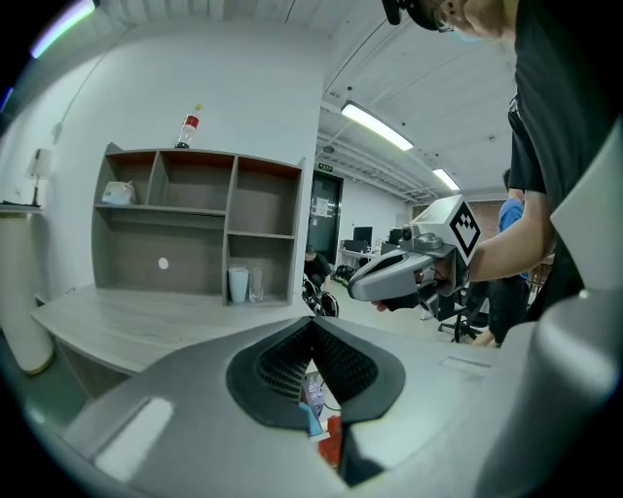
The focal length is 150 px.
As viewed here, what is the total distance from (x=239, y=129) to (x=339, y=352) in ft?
2.71

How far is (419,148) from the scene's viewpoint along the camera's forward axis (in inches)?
84.44

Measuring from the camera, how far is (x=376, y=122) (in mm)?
1355

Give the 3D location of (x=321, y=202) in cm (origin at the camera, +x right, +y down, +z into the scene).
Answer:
(25.6, -112.2, 361.5)

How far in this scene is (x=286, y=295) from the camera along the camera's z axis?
0.63 meters

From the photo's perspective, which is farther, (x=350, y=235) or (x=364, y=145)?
(x=350, y=235)

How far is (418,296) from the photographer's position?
0.18m

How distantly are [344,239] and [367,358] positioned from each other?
381.6cm

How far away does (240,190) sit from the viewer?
0.57 meters

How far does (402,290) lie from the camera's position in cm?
15.0

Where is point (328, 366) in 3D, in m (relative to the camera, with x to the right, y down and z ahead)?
(0.011, 0.076, 0.078)

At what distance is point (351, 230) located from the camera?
12.584 feet

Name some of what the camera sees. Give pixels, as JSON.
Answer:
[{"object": "red-capped bottle", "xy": [190, 129]}]

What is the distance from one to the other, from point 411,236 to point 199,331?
531 millimetres

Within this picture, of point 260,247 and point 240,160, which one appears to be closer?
point 240,160

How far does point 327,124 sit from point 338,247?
2.71 meters

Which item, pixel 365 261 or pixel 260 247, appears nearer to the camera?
pixel 260 247

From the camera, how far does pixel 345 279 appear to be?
3.19 m
